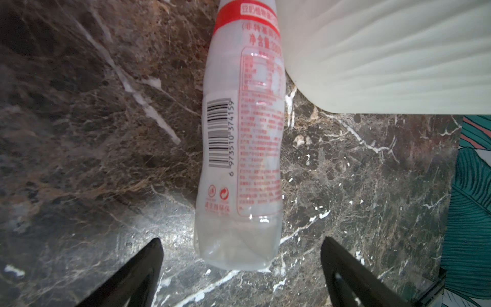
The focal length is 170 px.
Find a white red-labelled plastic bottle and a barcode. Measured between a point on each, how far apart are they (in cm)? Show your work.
White red-labelled plastic bottle: pixel (239, 201), depth ≈ 9.2 cm
Barcode: pixel (217, 106), depth ≈ 9.7 cm
Offset in the image plane ≈ 5.1 cm
Depth offset = 9.7 − 9.2 = 0.5 cm
Total distance = √(offset in the image plane² + depth offset²) = √(5.1² + 0.5²) = 5.1 cm
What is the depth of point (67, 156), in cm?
10.0
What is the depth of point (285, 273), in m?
0.194
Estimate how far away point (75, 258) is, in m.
0.106
